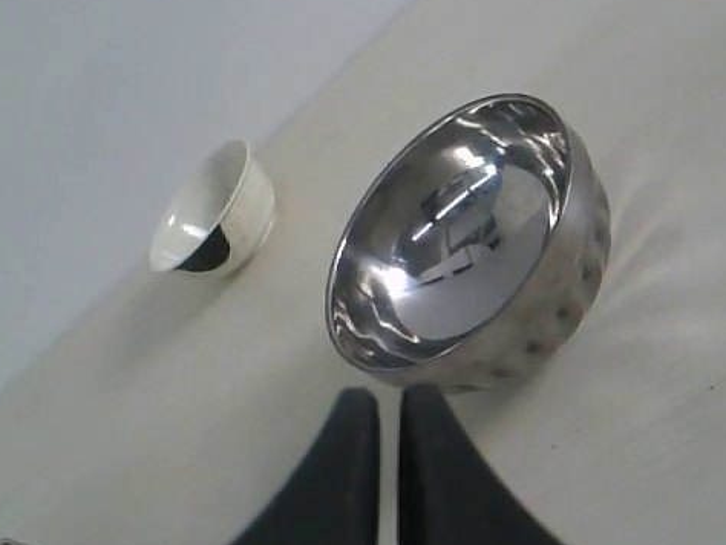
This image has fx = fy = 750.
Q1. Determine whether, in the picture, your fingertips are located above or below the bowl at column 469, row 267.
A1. The fingertips appear below the bowl at column 469, row 267 in the picture.

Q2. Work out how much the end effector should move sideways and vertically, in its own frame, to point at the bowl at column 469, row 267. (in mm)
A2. It's 39 millimetres right and 58 millimetres down.

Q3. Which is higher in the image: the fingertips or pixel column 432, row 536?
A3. The fingertips are higher in the image.

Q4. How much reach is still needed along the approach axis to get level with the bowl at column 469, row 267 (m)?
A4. That'd be 0.211 metres.

